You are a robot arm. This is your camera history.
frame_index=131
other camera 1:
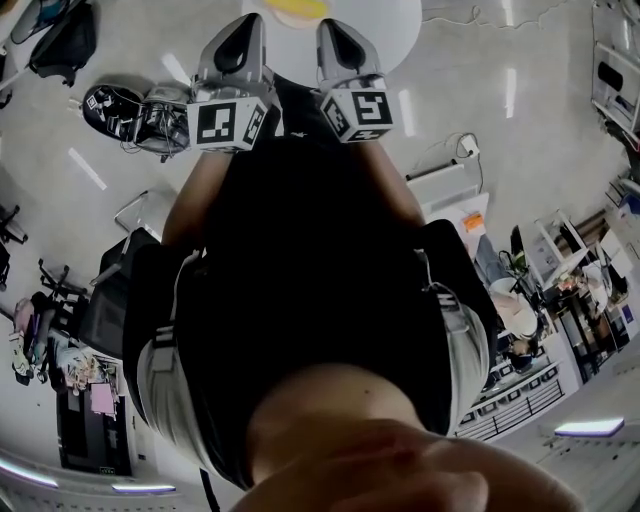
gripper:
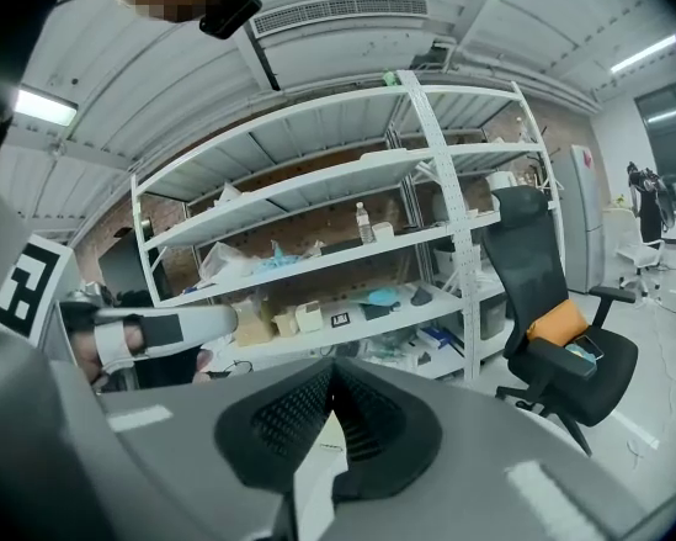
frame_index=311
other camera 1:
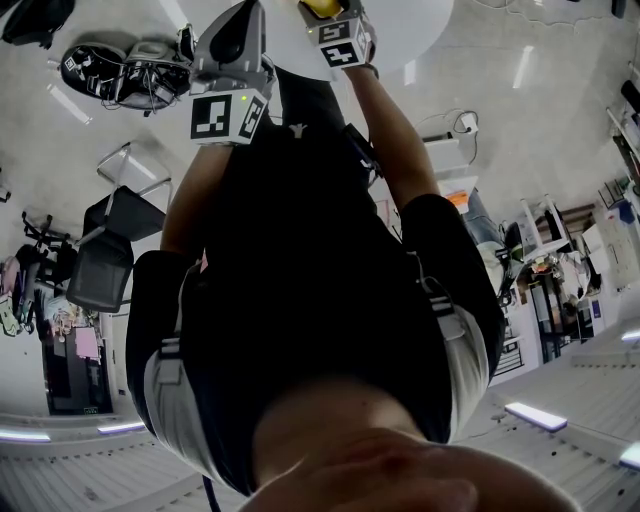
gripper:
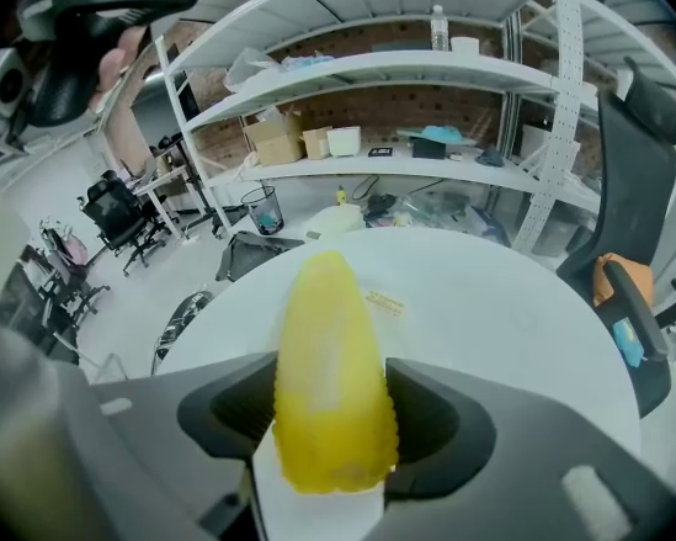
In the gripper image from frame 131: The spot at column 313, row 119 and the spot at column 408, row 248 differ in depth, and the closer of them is the spot at column 313, row 119.
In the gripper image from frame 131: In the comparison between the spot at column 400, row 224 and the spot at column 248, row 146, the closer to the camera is the spot at column 248, row 146.
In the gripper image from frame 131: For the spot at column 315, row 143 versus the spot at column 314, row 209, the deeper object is the spot at column 314, row 209.
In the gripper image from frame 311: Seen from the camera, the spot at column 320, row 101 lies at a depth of 1.0 m.
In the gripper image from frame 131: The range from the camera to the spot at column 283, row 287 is 1.5 m.
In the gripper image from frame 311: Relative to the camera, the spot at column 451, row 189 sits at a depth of 1.0 m.
